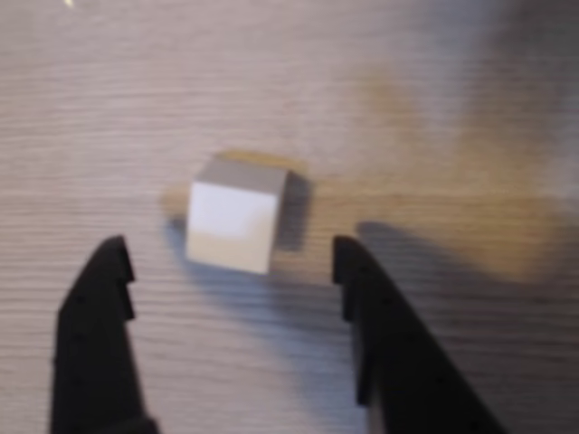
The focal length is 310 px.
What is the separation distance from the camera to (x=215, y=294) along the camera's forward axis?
0.117m

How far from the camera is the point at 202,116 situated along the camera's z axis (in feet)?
0.309

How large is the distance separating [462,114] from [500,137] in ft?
0.045

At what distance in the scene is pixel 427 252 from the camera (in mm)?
107

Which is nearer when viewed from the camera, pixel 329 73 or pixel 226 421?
pixel 329 73

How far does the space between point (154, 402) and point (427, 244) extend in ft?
0.425

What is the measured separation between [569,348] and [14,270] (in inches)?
8.28

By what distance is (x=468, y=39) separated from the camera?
8.3 centimetres

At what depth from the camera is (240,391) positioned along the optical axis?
5.17 inches

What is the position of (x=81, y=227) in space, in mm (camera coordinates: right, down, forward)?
(-70, 2, 107)

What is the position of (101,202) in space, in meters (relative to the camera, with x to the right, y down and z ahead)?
(-0.061, -0.006, 0.104)

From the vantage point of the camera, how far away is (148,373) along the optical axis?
0.427 ft

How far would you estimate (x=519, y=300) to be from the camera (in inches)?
4.35

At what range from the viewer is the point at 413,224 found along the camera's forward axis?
10.5cm

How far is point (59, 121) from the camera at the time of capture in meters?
0.095

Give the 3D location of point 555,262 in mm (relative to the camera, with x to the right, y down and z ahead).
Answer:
(90, 14, 105)

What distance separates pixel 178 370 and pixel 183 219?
6.7cm

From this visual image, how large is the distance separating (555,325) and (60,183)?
0.584 ft

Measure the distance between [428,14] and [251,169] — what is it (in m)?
0.062
